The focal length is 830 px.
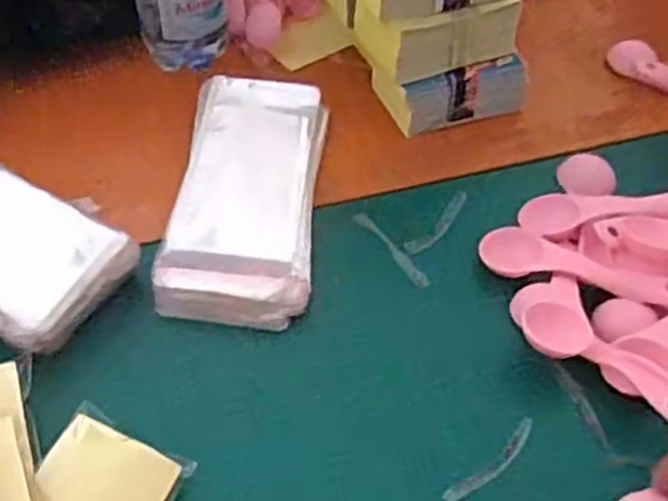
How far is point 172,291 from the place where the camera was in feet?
1.52

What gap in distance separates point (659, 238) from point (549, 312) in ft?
0.29

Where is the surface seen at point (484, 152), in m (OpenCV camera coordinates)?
(0.103, -0.069, 0.585)

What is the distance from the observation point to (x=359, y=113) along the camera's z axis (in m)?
0.59

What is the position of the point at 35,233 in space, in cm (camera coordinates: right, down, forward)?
(-16.9, -1.0, 45.5)

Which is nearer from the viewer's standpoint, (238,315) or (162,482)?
(162,482)

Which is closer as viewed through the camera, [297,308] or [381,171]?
[297,308]

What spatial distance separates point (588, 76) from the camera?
0.64m

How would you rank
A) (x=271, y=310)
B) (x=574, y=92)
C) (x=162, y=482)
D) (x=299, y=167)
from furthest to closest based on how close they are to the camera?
(x=574, y=92), (x=299, y=167), (x=271, y=310), (x=162, y=482)

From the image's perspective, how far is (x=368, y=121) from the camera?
58.7cm

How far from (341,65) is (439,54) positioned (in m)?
0.10

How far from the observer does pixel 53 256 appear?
1.457 feet

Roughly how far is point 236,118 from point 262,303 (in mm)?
148

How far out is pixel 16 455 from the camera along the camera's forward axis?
1.249ft

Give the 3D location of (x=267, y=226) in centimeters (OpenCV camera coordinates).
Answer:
(-4.1, -1.5, 50.0)

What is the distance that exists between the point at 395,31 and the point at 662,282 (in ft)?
0.71

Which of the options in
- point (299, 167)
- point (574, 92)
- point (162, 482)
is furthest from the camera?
point (574, 92)

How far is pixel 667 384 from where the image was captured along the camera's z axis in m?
0.44

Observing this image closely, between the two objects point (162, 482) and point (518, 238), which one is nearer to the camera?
point (162, 482)

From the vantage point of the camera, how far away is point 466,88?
0.58 meters

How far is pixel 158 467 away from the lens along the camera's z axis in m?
0.40

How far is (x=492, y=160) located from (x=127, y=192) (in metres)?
0.26

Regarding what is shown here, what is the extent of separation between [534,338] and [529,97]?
23.5 cm
